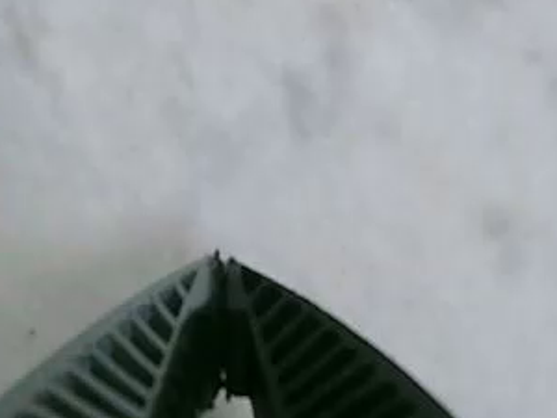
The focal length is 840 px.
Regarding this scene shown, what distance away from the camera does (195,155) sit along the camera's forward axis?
0.432 ft

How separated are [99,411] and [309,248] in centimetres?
4.4

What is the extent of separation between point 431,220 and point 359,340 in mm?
27

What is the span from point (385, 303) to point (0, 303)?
0.061m

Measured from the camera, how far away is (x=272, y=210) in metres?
0.130

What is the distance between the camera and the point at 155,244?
133mm

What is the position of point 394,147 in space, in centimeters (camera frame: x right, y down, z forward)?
(1.7, -0.9, 12.7)

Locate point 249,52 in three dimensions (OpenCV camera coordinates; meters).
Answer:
(-0.004, -0.024, 0.130)

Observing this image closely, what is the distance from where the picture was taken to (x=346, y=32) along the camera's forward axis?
0.127 meters

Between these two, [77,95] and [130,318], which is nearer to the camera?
[130,318]

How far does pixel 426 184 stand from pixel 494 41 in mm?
23

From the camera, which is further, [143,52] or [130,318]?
[143,52]

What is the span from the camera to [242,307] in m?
0.113

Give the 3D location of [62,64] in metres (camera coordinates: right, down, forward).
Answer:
(-0.035, -0.024, 0.135)

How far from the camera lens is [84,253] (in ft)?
0.443

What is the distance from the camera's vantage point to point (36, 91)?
0.136 m

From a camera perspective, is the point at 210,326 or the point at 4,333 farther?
the point at 4,333

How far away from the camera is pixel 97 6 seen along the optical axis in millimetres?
134

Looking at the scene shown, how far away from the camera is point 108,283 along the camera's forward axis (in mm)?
134

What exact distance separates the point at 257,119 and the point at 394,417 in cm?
5.2
